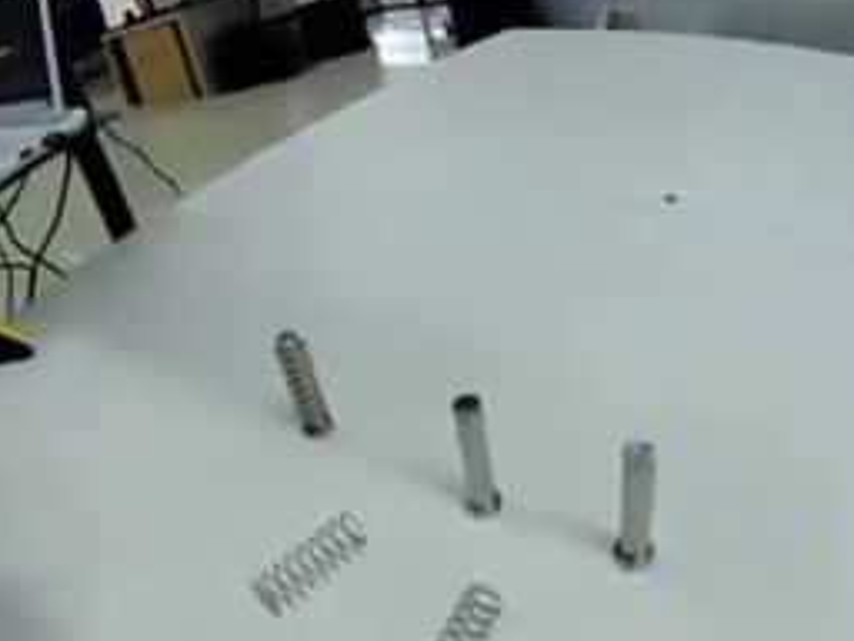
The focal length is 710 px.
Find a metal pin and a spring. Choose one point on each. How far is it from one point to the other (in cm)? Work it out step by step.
Metal pin: pixel (482, 495), depth ≈ 29.4 cm
Spring: pixel (338, 539), depth ≈ 31.0 cm
Offset across the image ≈ 6.4 cm
Depth offset = 31.0 - 29.4 = 1.6 cm
Distance = √(offset across the image² + depth offset²) = √(6.4² + 1.6²) = 6.6 cm
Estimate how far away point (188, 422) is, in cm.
40.8
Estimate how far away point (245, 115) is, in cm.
393.5
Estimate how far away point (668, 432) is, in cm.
30.7
